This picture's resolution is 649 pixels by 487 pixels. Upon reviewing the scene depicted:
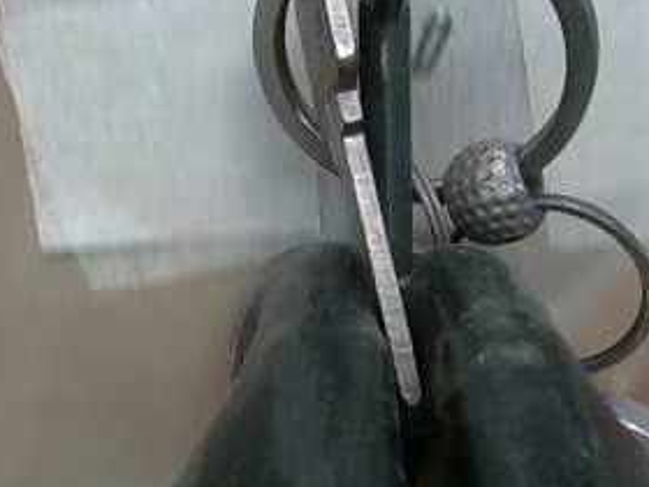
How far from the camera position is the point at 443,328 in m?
0.086

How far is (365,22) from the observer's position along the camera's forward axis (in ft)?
0.344

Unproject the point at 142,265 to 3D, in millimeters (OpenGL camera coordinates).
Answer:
(-22, -3, -112)

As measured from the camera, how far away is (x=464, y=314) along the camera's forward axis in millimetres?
85

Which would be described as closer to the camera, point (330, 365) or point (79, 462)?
point (330, 365)

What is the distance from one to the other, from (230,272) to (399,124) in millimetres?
27

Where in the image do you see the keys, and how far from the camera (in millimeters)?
[360, 170], 105 millimeters

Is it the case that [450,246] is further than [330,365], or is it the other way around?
[450,246]

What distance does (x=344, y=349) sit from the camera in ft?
0.261

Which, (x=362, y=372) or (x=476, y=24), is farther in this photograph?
(x=476, y=24)

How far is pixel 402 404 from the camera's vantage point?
84 millimetres

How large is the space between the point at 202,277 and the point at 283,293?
0.016 m

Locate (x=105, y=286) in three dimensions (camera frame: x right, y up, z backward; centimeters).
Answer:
(-2.6, -0.5, -11.2)

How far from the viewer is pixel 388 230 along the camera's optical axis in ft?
0.350

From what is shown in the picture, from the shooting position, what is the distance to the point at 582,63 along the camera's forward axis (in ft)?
0.350

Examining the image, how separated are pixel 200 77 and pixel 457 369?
0.049 meters

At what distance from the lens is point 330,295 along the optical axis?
9.6cm

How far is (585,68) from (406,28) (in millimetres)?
22
